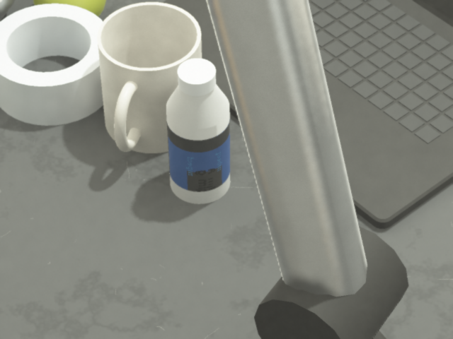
Q1. What's the depth of the surface at x=22, y=167 in this frame?
A1. approximately 1.26 meters

Q2. Where along the depth axis is the mug @ x=141, y=87, counting from the camera?
A2. approximately 1.22 meters

Q3. The surface at x=81, y=30 or the surface at x=304, y=208, farther from camera?
A3. the surface at x=81, y=30

Q4. Find the distance between the bottle @ x=198, y=135 and the camera.
A4. approximately 1.17 meters

